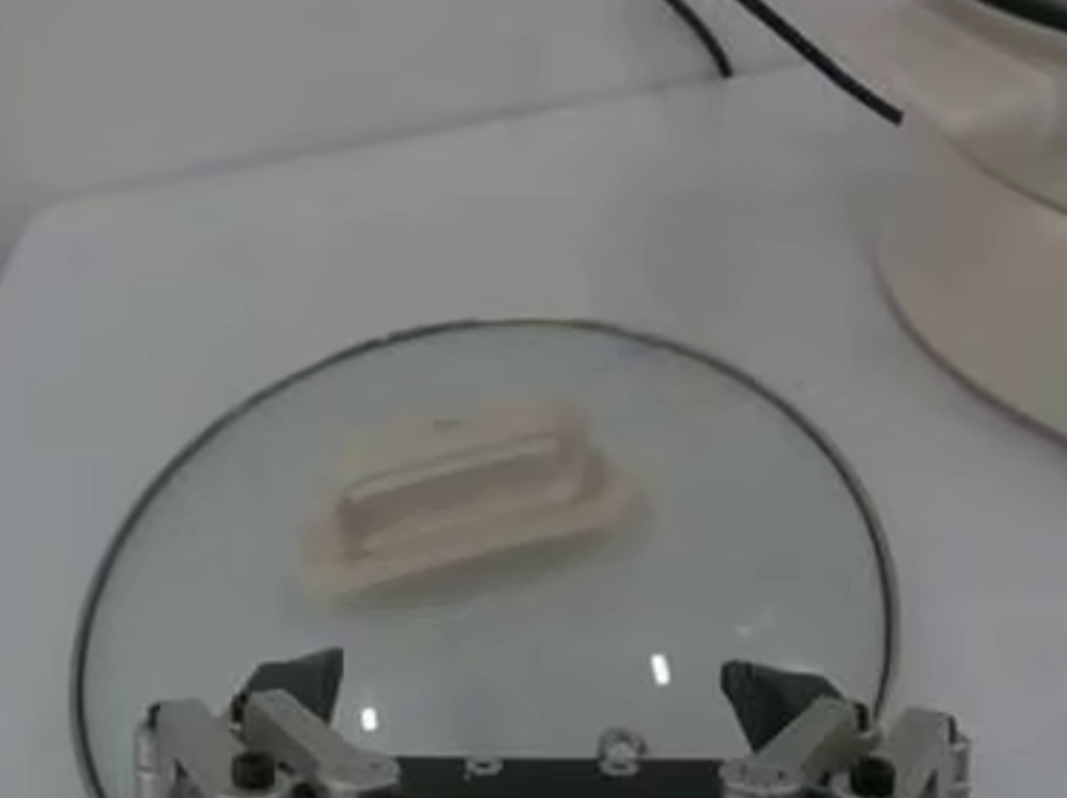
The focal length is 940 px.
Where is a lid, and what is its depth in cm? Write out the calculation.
Location: (527, 510)
Endpoints: (90, 608), (864, 503)
Span in the image = √((864 - 90)² + (608 - 503)²) = 781 px
Real span ≈ 28.5 cm
Distance = focal length · real span / span in the image = 940 · 28.5 / 781 = 34.3 cm
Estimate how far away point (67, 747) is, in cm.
31.3
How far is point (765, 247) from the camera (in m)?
0.462
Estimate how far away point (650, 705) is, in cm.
29.2
